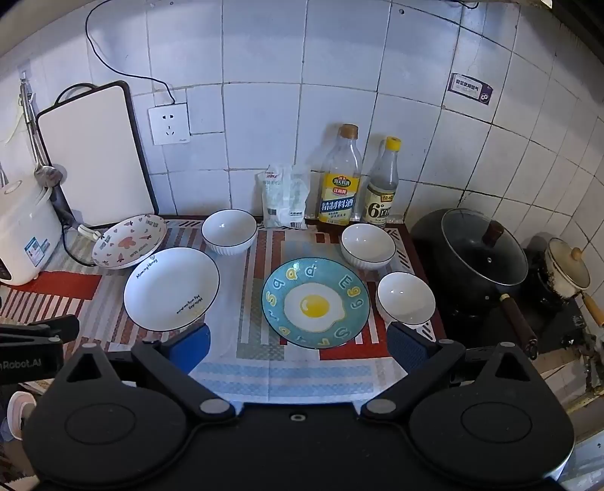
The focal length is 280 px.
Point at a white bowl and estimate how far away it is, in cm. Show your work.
Pixel: (229, 232)
Endpoints: (205, 240), (256, 223)
Size in the image = √((256 − 205)² + (240 − 223)²) = 54 px
Actual size ≈ 11.7 cm
Depth = focal length × actual size ÷ size in the image = 280 × 11.7 ÷ 54 = 60.7 cm
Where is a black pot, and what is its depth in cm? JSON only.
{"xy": [476, 261], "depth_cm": 51.6}
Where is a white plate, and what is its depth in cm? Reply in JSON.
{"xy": [173, 287], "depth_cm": 53.0}
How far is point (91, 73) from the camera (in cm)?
37.1
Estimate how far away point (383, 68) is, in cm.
43.1
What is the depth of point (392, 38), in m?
0.380
